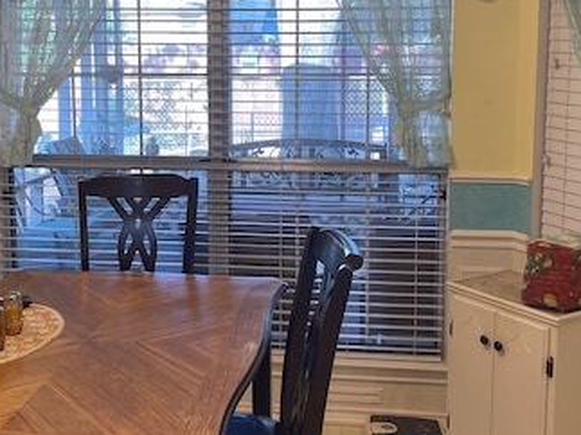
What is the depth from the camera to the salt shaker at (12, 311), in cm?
236.5
